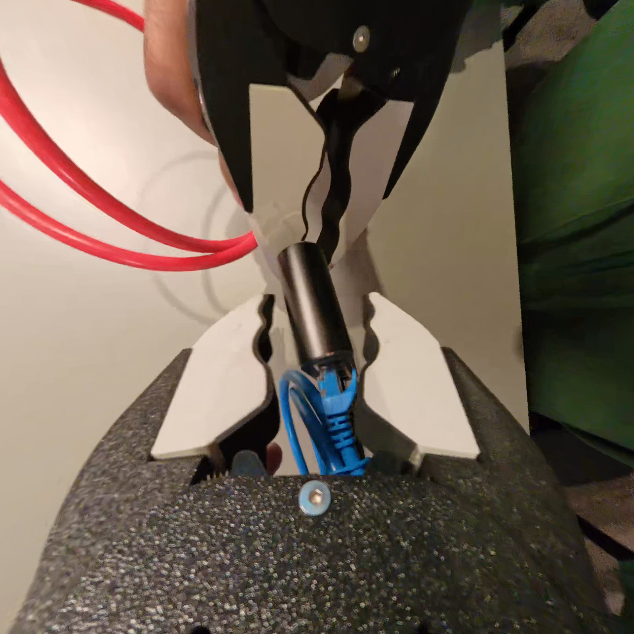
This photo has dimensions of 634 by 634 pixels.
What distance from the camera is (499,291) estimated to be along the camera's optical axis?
0.871 feet

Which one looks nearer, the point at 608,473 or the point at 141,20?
the point at 141,20

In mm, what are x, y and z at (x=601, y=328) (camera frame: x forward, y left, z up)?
(205, -220, -9)

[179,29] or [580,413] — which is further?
[580,413]

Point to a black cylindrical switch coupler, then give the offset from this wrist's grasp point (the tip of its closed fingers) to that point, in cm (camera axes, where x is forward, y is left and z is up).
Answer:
(315, 308), offset (-4.2, 0.0, -0.7)

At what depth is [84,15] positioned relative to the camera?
0.21m

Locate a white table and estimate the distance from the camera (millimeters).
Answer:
[86,343], 207 millimeters

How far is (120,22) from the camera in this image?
0.21 meters

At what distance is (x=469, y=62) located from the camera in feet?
0.85

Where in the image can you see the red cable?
[103, 205]

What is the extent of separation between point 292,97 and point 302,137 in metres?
0.01

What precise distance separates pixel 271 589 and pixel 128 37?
0.35m

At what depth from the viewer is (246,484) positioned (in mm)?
51

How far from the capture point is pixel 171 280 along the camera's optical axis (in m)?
0.22

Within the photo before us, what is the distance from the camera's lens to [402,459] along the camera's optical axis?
64 millimetres

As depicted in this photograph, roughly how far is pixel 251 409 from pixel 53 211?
25.1 cm

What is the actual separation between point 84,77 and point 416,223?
29.5 cm

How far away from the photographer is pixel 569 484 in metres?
0.39

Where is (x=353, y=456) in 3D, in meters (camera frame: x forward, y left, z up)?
(0.095, -0.013, -0.050)

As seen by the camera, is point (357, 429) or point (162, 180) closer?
point (357, 429)
